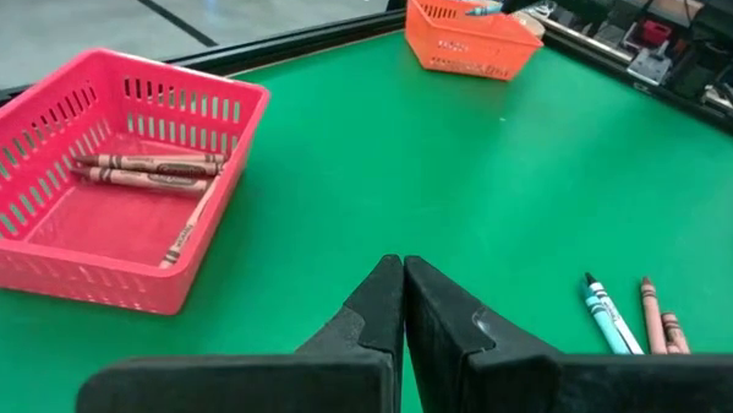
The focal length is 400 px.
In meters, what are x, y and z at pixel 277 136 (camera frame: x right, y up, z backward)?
(-0.073, 0.057, -0.325)

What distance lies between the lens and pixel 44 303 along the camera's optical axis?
185 mm

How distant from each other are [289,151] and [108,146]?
124 millimetres

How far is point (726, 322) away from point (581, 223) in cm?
11.5

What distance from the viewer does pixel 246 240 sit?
0.24 m

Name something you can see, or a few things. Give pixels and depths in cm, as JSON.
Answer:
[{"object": "red basket", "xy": [116, 191], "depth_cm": 24.3}]

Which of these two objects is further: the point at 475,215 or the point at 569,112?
the point at 569,112

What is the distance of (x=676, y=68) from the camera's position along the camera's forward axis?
58.9 cm

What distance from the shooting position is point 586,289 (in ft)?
0.88

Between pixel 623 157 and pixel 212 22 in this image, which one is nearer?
pixel 623 157

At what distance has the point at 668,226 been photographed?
1.176 ft

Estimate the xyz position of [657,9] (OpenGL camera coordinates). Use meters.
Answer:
(1.187, 0.803, -1.589)

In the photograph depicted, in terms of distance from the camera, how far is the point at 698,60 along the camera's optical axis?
0.56 metres

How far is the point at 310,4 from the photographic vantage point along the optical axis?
260.5cm

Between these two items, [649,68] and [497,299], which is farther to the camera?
[649,68]

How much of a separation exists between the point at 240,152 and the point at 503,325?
0.578 ft

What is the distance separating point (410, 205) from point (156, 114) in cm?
19.1

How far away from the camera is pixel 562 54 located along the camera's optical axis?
2.232 ft
